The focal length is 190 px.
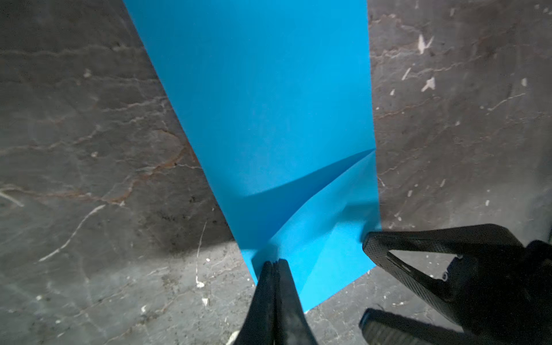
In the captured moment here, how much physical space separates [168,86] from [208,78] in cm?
1.6

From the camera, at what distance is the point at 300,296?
13.4 cm

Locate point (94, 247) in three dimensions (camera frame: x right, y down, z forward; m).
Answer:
(-0.079, 0.034, 0.084)

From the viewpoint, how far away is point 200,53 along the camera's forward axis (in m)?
0.08

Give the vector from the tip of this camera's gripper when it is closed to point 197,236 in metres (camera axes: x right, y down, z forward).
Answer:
(-0.039, -0.016, 0.004)

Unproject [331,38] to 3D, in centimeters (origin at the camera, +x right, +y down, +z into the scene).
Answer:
(2.7, -5.6, 9.3)

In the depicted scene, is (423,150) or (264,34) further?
(423,150)

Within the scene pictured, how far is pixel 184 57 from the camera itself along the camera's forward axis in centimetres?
7.6

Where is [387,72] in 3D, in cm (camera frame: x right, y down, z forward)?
(6.4, -4.8, 11.0)

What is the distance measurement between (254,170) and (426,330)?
0.311 feet

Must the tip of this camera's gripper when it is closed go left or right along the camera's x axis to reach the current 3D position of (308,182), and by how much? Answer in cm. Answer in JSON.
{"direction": "right", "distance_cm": 2.0}

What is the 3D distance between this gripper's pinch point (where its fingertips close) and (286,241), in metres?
0.02

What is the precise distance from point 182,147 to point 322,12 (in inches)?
3.35

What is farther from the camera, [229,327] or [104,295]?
[229,327]

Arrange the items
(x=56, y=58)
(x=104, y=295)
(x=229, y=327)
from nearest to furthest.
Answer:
(x=56, y=58)
(x=104, y=295)
(x=229, y=327)

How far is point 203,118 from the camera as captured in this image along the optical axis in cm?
8.4

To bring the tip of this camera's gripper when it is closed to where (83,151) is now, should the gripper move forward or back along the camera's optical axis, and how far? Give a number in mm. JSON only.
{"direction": "back", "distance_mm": 20}

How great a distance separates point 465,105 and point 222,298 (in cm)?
20.7

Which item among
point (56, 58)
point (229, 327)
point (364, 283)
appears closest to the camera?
point (56, 58)

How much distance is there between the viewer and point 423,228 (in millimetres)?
166

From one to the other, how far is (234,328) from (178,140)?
0.385ft

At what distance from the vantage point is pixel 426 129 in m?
0.13

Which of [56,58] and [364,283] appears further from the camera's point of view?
[364,283]

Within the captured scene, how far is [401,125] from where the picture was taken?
0.408 ft

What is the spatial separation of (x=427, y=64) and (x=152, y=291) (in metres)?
0.20

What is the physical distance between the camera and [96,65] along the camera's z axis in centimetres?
6.8

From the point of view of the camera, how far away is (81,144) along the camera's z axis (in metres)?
0.07
